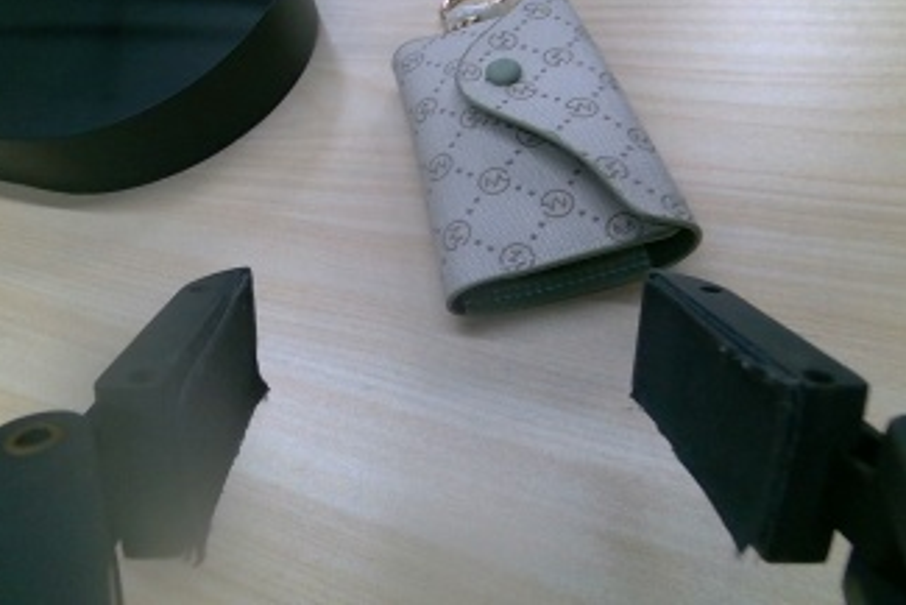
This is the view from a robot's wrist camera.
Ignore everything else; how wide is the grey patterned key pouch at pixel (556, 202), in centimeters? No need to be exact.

About 6 cm across.

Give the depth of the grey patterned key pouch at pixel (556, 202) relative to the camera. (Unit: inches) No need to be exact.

I'd say 6 in.

